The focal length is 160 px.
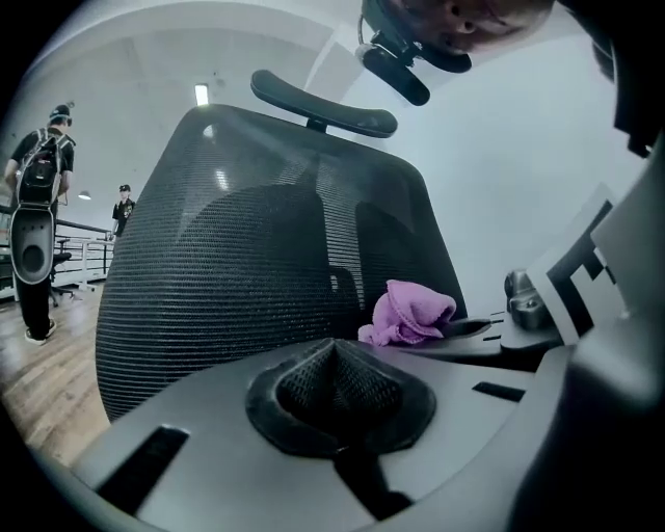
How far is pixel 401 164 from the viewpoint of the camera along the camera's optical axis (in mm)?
306

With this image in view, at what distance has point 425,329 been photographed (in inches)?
4.17

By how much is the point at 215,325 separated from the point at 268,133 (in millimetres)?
270

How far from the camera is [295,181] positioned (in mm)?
176

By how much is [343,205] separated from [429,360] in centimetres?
18.3

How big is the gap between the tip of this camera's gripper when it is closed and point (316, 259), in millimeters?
78

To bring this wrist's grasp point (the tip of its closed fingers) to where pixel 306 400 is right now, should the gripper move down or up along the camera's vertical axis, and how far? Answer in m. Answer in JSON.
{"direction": "down", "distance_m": 0.026}

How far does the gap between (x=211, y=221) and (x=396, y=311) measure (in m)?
0.18

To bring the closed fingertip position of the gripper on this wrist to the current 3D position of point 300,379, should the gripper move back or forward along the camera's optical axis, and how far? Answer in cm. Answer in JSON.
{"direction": "back", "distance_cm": 3.8}

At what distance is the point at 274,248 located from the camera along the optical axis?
0.14m

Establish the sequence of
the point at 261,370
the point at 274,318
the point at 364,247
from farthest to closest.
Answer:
the point at 364,247
the point at 274,318
the point at 261,370

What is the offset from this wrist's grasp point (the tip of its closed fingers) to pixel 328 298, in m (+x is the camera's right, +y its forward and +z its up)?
(-0.013, 0.034, 0.023)

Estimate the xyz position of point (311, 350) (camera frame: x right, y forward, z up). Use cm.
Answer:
(-1.4, 8.7, -5.1)

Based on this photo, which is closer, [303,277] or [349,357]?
[349,357]

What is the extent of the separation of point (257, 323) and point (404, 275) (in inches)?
6.92

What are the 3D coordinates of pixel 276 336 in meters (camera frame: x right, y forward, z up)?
(-0.046, 0.115, -0.056)

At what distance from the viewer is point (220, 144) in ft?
0.49

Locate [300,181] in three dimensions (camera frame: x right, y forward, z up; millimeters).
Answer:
(-42, 180, 106)

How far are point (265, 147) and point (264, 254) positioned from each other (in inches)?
6.52

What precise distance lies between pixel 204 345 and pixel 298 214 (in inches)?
5.80

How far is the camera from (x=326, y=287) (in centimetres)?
14.7

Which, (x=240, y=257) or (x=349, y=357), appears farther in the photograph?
(x=240, y=257)

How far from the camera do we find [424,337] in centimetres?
10.5

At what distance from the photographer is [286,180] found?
17.1 cm

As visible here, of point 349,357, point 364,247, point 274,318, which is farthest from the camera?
point 364,247

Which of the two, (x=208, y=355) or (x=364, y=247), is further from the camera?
(x=364, y=247)

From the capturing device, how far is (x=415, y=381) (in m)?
0.05
